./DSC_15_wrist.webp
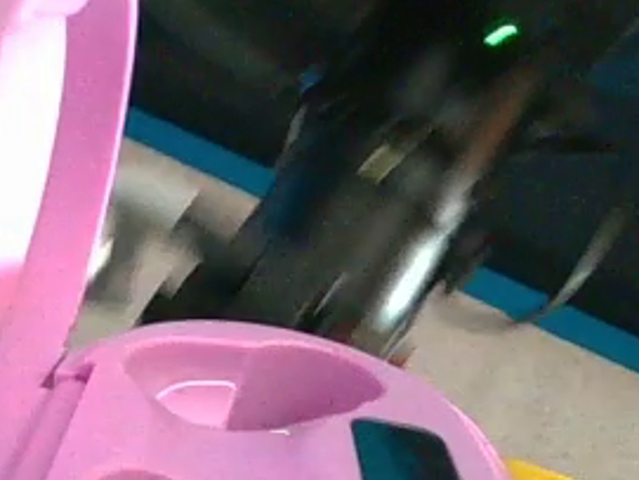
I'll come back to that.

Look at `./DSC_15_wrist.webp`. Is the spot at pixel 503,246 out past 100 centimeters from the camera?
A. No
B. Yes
A
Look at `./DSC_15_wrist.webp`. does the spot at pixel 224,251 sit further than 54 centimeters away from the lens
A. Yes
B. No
B
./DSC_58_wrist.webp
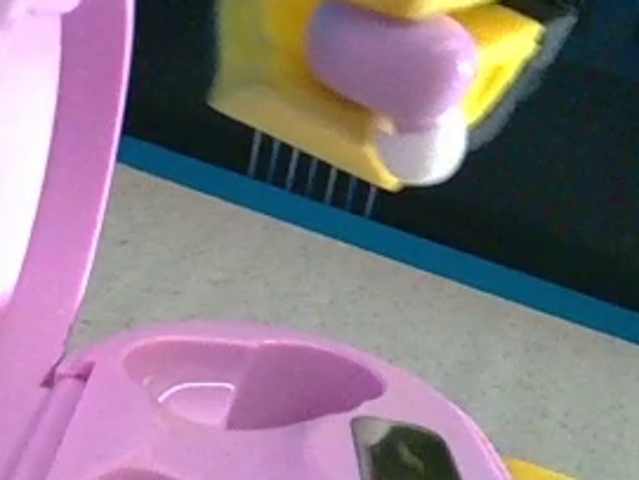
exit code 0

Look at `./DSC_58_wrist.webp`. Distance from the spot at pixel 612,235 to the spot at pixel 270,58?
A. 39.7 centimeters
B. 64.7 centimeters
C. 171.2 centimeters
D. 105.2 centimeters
B
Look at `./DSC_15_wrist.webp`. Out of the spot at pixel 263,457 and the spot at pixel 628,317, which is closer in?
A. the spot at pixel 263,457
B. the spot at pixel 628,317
A
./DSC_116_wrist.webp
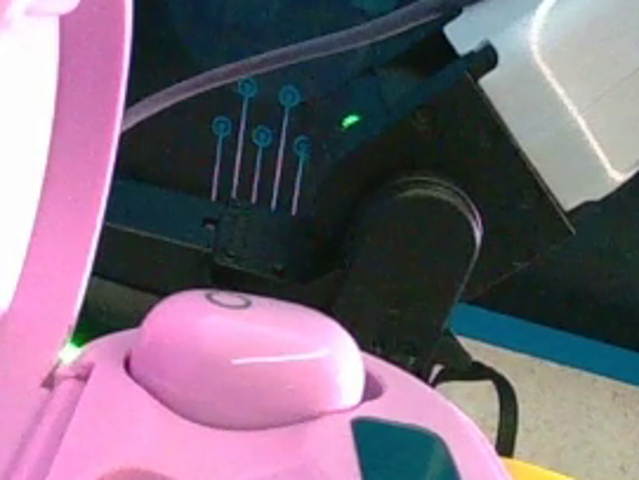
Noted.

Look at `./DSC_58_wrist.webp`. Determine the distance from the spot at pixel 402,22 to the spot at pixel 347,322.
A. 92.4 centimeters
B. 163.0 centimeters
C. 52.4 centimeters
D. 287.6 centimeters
C
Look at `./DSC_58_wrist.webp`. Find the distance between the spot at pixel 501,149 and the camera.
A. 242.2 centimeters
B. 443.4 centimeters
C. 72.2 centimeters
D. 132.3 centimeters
C
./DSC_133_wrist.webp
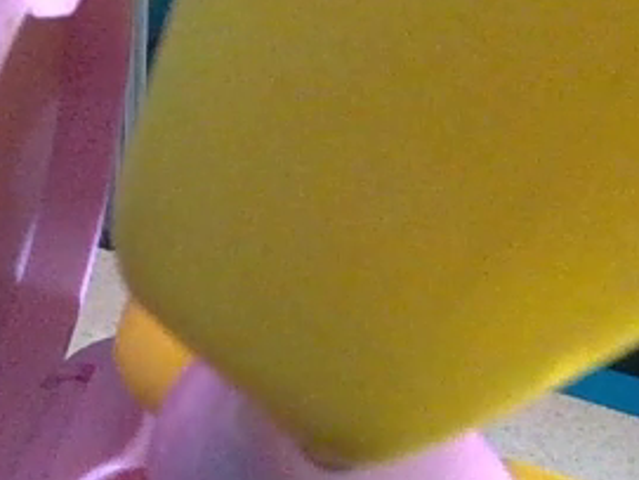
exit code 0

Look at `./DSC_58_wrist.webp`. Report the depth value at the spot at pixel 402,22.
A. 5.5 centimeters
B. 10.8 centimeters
B
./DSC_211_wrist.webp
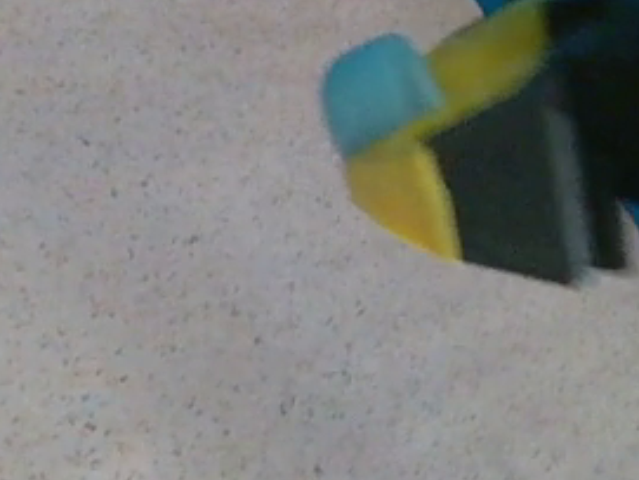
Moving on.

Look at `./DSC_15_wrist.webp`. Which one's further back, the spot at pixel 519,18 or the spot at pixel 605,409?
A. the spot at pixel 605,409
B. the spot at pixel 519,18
A
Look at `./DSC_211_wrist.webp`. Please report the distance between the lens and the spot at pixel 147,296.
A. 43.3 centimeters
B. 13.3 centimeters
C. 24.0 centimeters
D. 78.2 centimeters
A
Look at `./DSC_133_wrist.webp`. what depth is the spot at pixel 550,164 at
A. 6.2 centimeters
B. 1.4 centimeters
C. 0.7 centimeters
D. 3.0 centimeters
D
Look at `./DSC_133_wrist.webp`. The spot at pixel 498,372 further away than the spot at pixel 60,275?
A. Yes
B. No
B
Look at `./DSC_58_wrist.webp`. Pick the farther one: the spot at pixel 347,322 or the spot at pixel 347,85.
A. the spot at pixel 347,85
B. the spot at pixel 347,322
B
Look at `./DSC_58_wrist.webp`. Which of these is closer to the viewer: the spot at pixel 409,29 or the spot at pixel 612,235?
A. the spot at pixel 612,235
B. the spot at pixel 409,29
B
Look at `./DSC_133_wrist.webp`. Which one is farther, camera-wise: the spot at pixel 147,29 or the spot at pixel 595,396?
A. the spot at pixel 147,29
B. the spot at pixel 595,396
A
